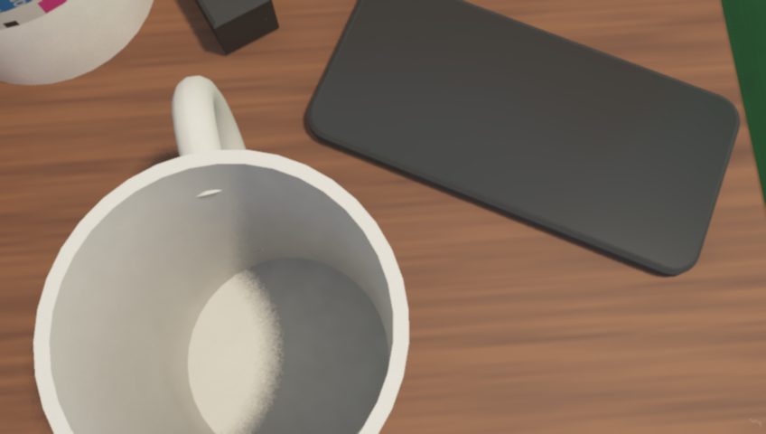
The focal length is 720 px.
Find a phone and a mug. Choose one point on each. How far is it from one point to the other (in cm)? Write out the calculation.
Phone: pixel (530, 127), depth ≈ 25.6 cm
Mug: pixel (222, 298), depth ≈ 24.5 cm
Difference in the image plane ≈ 12.3 cm
Depth difference = 25.6 − 24.5 = 1.1 cm
Total distance = √(difference in the image plane² + depth difference²) = √(12.3² + 1.1²) = 12.3 cm
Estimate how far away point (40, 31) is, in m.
0.237
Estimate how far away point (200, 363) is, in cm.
24.0
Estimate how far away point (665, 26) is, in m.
0.275
